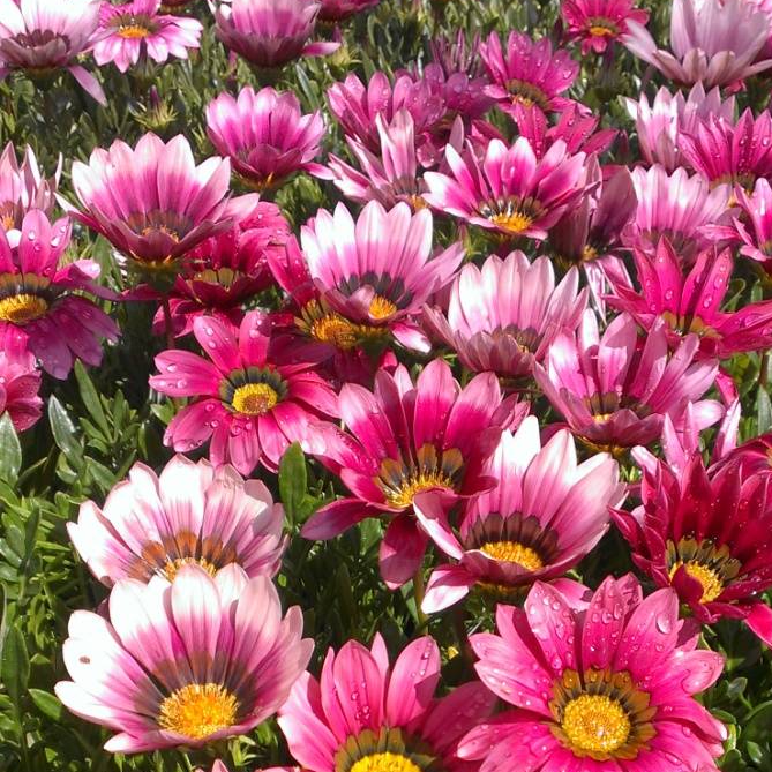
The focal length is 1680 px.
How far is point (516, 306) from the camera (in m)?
0.598
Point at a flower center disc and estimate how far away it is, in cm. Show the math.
Position in the image: (199, 711)
Edge pixels: (157, 718), (237, 704)
Size in pixels = √((237 − 157)² + (718 − 704)²) = 81 px
True size ≈ 2.2 cm
Depth = focal length × true size / size in pixels = 1680 × 2.2 / 81 = 45.6 cm
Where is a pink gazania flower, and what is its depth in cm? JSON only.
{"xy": [599, 711], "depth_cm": 46.5}
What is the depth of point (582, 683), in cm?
46.9
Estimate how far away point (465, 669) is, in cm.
52.0
